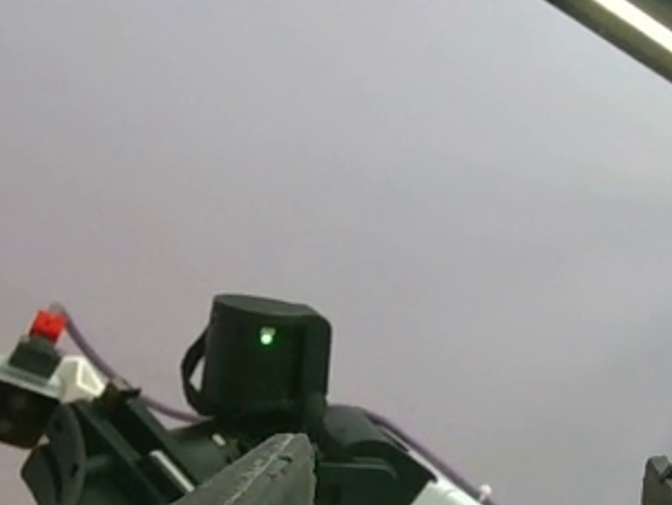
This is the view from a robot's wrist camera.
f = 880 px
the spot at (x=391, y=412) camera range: 36 inches
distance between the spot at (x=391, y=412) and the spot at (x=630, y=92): 17 inches
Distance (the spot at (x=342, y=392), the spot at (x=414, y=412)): 3 inches
